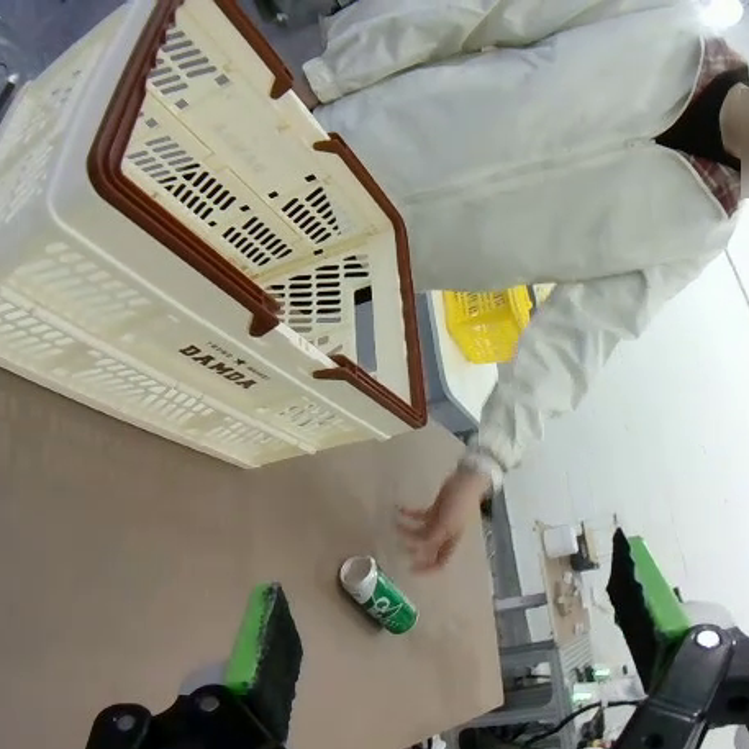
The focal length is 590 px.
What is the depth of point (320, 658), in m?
0.63
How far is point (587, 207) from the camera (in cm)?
79.7
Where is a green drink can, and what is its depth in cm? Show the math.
Location: (364, 581)
Edge pixels: (363, 608), (393, 581)
Size in pixels = √((393 − 363)² + (608 − 581)²) = 40 px
True size ≈ 5.1 cm
Distance = focal length × true size ÷ size in pixels = 590 × 5.1 ÷ 40 = 75.2 cm
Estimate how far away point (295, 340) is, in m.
0.38
